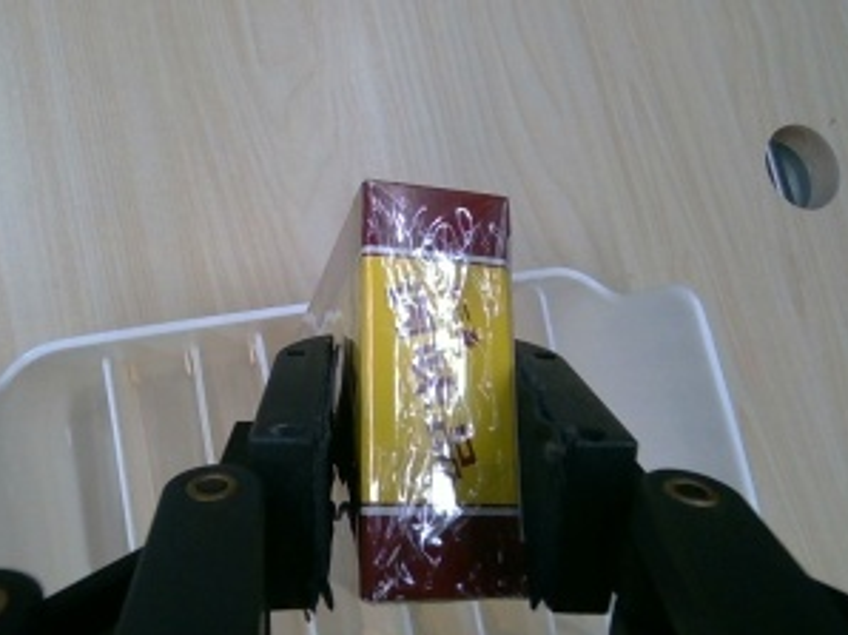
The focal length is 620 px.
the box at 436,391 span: 0.058 metres
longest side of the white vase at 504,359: No white vase visible
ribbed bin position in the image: 35,428
